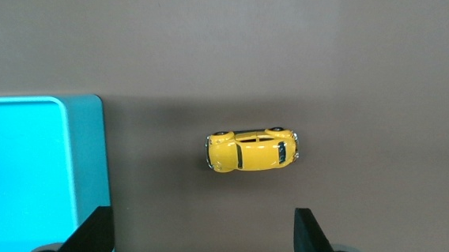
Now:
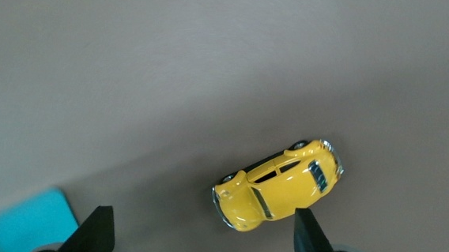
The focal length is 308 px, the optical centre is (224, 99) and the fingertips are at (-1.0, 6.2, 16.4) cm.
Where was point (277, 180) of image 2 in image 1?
[254, 145]
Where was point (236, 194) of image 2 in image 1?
[223, 145]
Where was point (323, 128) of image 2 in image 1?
[296, 124]
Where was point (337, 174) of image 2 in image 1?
[294, 157]
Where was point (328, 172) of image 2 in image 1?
[289, 153]
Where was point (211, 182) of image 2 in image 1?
[208, 132]
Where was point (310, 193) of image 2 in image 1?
[271, 162]
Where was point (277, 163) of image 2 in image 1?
[258, 134]
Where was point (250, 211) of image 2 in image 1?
[228, 159]
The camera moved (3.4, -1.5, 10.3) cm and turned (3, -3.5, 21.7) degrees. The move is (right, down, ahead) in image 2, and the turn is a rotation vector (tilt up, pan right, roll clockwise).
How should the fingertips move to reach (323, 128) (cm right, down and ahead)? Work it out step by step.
In image 1: (296, 124)
Lens distortion: small
With the camera's turn undone = (296, 124) rotated by (-3, 3.5, -21.7) degrees = (323, 108)
Shift in y = 108 - 128 = -20 px
Pixels from centre = 108 - 99 = 9 px
Depth = (focal length * move down - pixels from centre * move ahead) / shift = (308 * (-1.5) - 9 * 10.3) / (-20) = (-462 - 92.7) / (-20) = -554.7 / (-20) = 27.7 cm
Right of the camera = (x - centre x) * depth / focal length = (323 - 224) * 27.7 / 308 = 8.9 cm
Down from the camera = (y - centre y) * depth / focal length = (128 - 99) * 27.7 / 308 = 2.6 cm
From the fingertips = (right, down, depth) - fingertips = (8.9, 2.6, 27.7) - (-1.0, 6.2, 16.4) = (9.9, -3.6, 11.3) cm
Would the fingertips close on that exact spot? no
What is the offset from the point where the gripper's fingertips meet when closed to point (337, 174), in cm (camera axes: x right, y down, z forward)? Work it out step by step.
In image 1: (294, 157)
Lens distortion: small
With the camera's turn undone = (294, 157) rotated by (-3, 3.5, -21.7) degrees = (335, 140)
Shift in y = 140 - 174 = -34 px
Pixels from centre = 140 - 99 = 41 px
Depth = (focal length * move down - pixels from centre * move ahead) / shift = (308 * (-1.5) - 41 * 10.3) / (-34) = (-462 - 422.3) / (-34) = -884.3 / (-34) = 26.0 cm
Right of the camera ≈ 9.7 cm
Down from the camera ≈ 6.4 cm
From the fingertips = (right, down, depth) - fingertips = (9.7, 6.4, 26.0) - (-1.0, 6.2, 16.4) = (10.7, 0.2, 9.6) cm
Would the fingertips close on that exact spot? no
